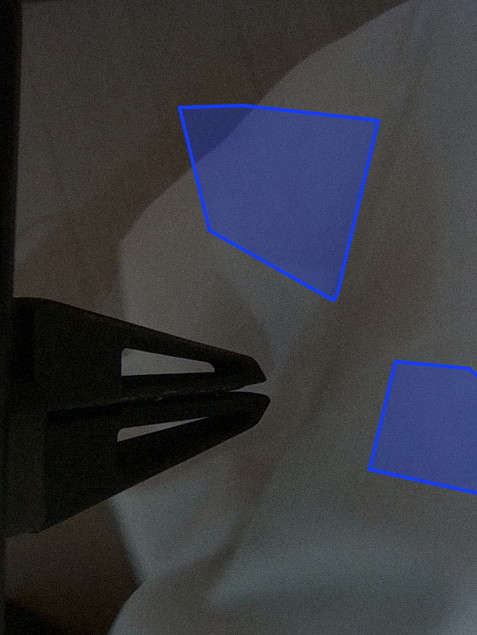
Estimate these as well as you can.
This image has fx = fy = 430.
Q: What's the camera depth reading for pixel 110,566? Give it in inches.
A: 26.3
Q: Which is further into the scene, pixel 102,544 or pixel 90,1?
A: pixel 90,1
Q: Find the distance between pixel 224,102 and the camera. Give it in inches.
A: 30.8
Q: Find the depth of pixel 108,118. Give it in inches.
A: 29.6
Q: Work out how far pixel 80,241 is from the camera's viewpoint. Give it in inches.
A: 28.1
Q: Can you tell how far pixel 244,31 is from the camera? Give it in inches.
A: 31.9
